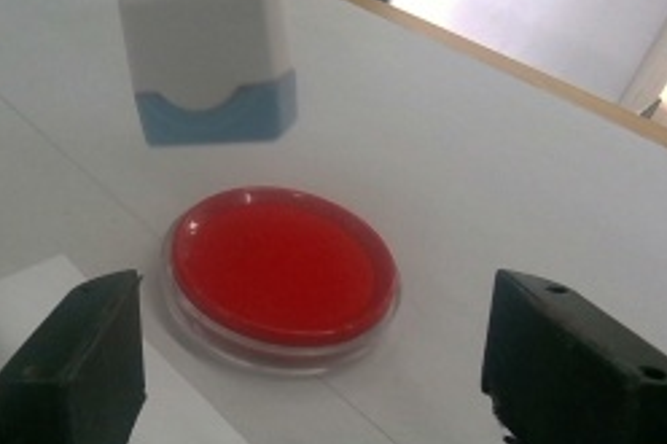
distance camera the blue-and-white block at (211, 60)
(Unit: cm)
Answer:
7.9
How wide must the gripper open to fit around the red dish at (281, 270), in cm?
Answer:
7.3
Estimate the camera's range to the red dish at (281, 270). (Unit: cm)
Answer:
19.1
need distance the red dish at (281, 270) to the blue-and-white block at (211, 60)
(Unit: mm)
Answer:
116
